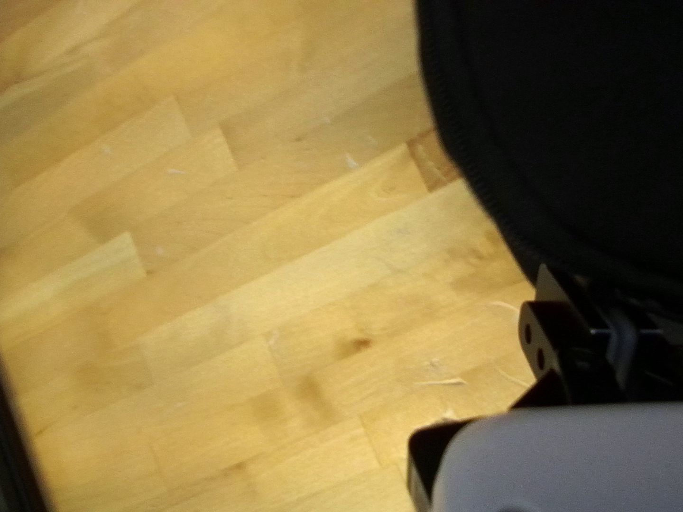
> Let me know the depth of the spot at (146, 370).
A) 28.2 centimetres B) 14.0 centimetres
A)
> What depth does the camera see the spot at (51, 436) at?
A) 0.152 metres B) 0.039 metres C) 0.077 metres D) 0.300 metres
D)
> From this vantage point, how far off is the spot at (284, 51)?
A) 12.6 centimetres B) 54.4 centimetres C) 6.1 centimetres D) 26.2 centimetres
D)
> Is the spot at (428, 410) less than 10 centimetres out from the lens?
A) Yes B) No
B)
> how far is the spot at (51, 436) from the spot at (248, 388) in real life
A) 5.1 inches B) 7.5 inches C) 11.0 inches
A)
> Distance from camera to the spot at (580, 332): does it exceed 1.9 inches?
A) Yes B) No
A)
